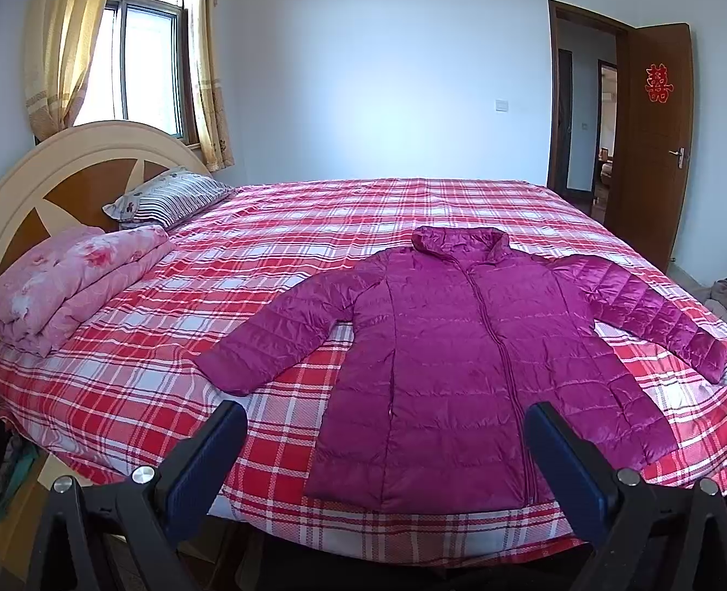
> Find the distance between the spot at (518,520) and the spot at (277,500).
A. 33 millimeters
B. 250 millimeters
C. 65 millimeters
D. 128 millimeters
B. 250 millimeters
> Determine the distance from the spot at (409,215) to the spot at (205,52).
A. 1694 millimeters
B. 2584 millimeters
C. 3940 millimeters
D. 1111 millimeters
A. 1694 millimeters
> Which lies at the greater depth: the spot at (409,215) or the spot at (277,500)?
A. the spot at (409,215)
B. the spot at (277,500)
A. the spot at (409,215)
> Tell me if the spot at (503,430) is nearer to the camera than 600 millimeters.
A. No
B. Yes
B. Yes
